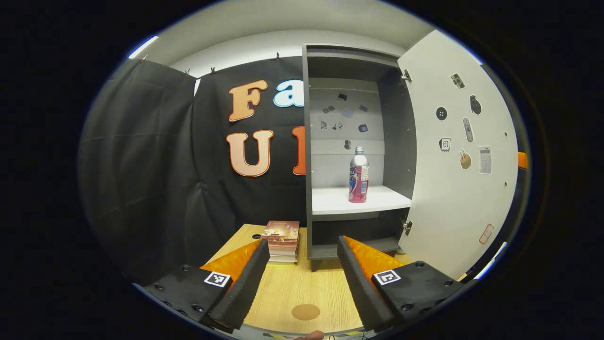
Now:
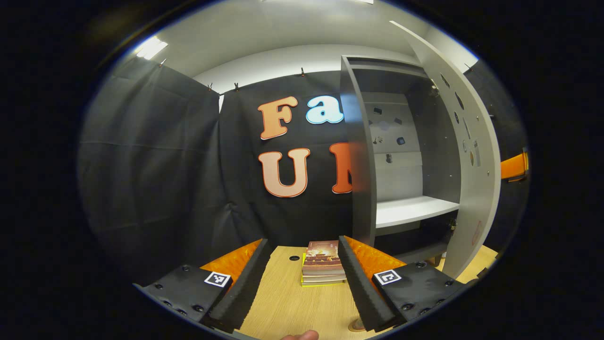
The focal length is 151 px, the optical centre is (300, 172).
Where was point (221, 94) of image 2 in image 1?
[197, 78]
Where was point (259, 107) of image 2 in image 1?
[231, 91]
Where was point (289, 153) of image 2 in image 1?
[254, 134]
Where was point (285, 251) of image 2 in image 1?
[249, 229]
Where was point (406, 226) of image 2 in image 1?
[362, 213]
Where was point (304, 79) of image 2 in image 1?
[278, 63]
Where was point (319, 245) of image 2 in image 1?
[276, 225]
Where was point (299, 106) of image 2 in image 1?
[268, 90]
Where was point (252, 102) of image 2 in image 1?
[225, 85]
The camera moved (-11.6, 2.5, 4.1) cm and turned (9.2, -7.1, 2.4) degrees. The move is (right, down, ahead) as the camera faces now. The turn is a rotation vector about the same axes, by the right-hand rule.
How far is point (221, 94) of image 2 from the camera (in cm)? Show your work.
Match in image 1: (197, 78)
Lens distortion: too large to triangulate
Depth ≈ 103.5 cm
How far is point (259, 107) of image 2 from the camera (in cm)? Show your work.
Match in image 1: (231, 91)
Lens distortion: too large to triangulate
Depth ≈ 98.8 cm
